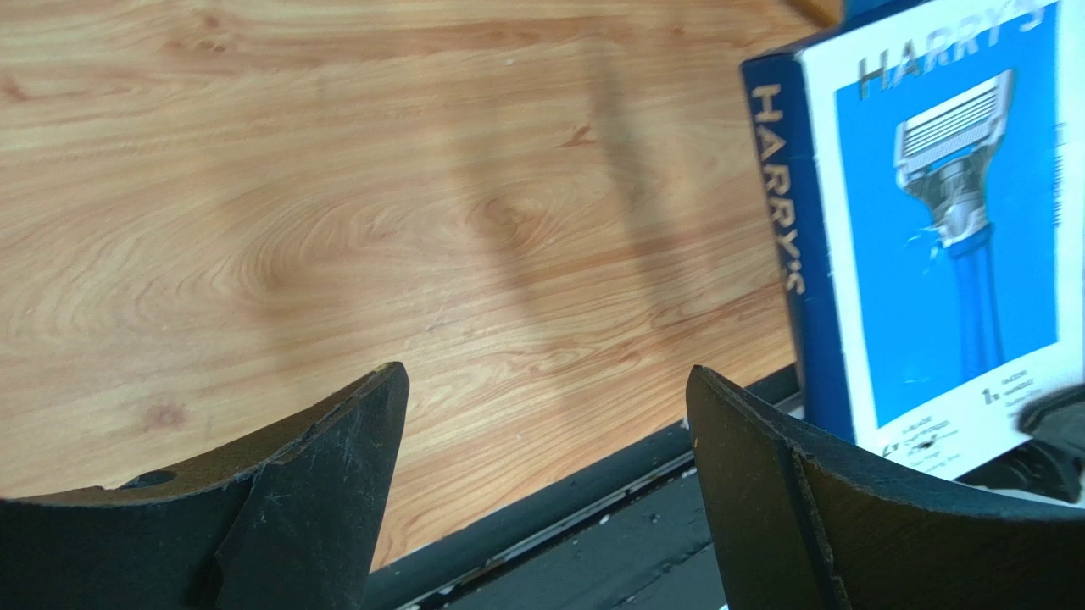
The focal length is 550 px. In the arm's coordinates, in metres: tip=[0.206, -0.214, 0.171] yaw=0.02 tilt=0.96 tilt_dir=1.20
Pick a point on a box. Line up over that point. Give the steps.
Box: at (917, 107)
Where the gripper would land: (401, 340)
Error right in the picture ≈ 0.121 m
Error up in the picture ≈ 0.088 m
Picture right, in the arm's axes = (cos(yaw), sin(yaw)) = (cos(0.02), sin(0.02)) = (1.000, 0.020)
Picture up, in the arm's axes = (-sin(yaw), cos(yaw)) = (-0.020, 1.000)
Move = error right * picture right + error up * picture up = 0.121 * (1.000, 0.020) + 0.088 * (-0.020, 1.000) = (0.119, 0.090) m
Target = tip + move = (0.206, -0.214) + (0.119, 0.090) = (0.325, -0.124) m
Distance to move = sqrt(0.119^2 + 0.090^2) = 0.149 m
Lined up to begin with (within 0.02 m)? 0.149 >= 0.02, so no
